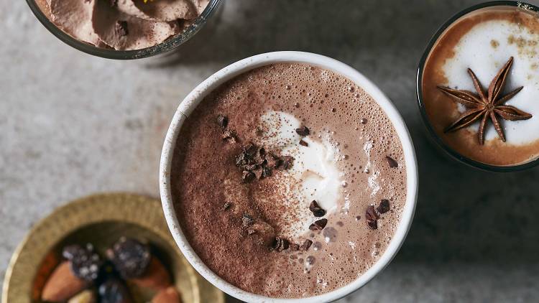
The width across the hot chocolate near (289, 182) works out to eight centimetres.
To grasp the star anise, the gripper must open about three centimetres.
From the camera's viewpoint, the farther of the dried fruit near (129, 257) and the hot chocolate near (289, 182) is the dried fruit.
